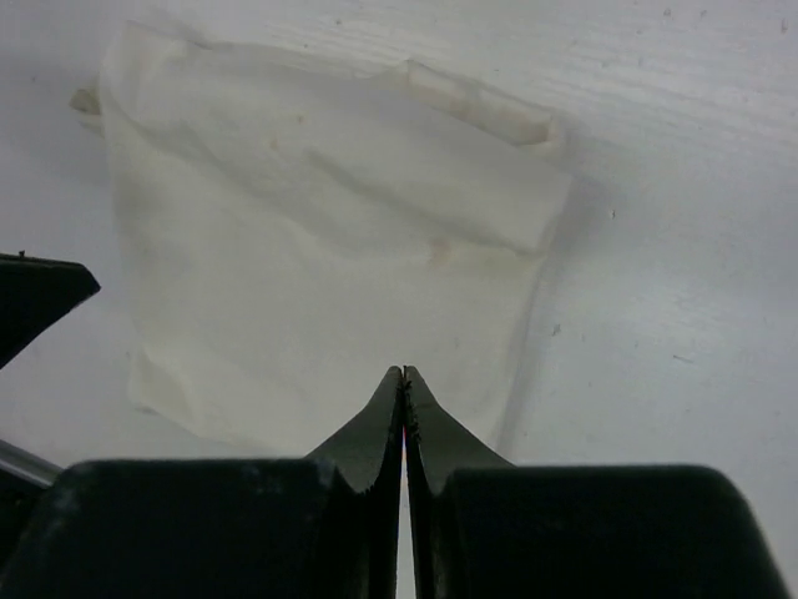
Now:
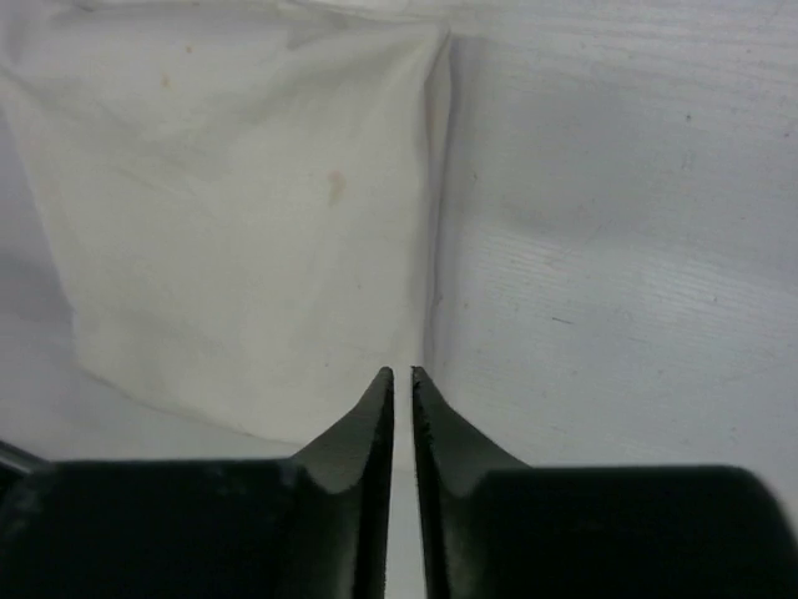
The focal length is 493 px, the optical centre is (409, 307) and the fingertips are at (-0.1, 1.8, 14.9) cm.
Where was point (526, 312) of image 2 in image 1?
[646, 349]
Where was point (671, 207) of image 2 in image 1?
out of view
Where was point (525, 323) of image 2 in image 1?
[643, 360]
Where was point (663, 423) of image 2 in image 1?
[774, 464]
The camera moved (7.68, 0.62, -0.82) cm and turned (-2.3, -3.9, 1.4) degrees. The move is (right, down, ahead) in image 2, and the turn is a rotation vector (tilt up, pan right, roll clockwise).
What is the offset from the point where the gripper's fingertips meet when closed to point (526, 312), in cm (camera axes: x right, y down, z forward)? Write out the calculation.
Match in image 1: (646, 349)
Lens distortion: small
Without the rotation = (646, 349) rotated by (2.3, 3.9, -1.4) degrees = (689, 324)
Disparity in x = 689 − 526 = 163 px
Pixels from centre = 689 − 409 = 280 px
Depth = (focal length × move right − pixels from centre × move ahead) / disparity = (493 × 7.68 − 280 × (-0.82)) / 163 = (3786.24 − (-229.6)) / 163 = 4015.84 / 163 = 24.6 cm
Right of the camera = (x − centre x) × depth / focal length = (526 − 409) × 24.6 / 493 = 5.8 cm
Down from the camera = (y − centre y) × depth / focal length = (312 − 307) × 24.6 / 493 = 0.2 cm
From the fingertips = (right, down, depth) − fingertips = (5.8, 0.2, 24.6) − (-0.1, 1.8, 14.9) = (5.9, -1.6, 9.7) cm
Between the fingers? no
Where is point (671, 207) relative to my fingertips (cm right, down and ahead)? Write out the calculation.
Match in image 1: out of view, so can't triangulate
Depth by eye ≈ 20.3 cm
Right of the camera = (x − centre x) × depth / focal length = (671 − 409) × 20.3 / 493 = 10.8 cm
Down from the camera = (y − centre y) × depth / focal length = (207 − 307) × 20.3 / 493 = -4.1 cm
From the fingertips = (right, down, depth) − fingertips = (10.8, -4.1, 20.3) − (-0.1, 1.8, 14.9) = (10.9, -5.9, 5.4) cm
Between the fingers? no
